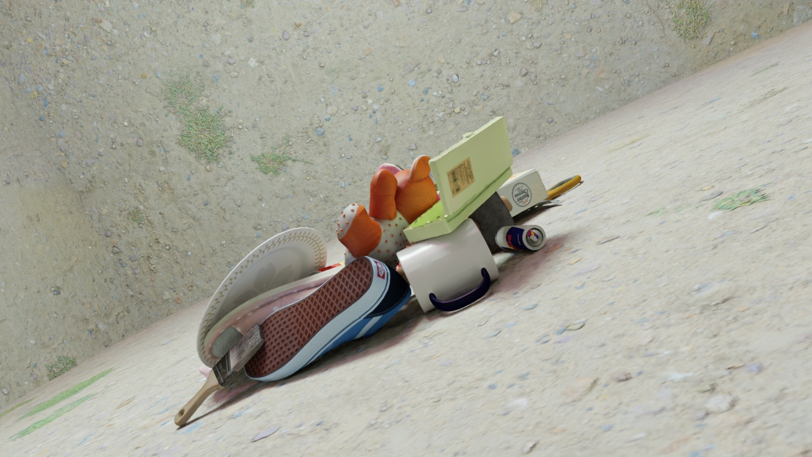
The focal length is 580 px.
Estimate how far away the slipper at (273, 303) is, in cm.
80.8
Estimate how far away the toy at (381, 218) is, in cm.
75.1
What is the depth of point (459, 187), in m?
0.683
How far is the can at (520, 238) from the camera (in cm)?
77.4
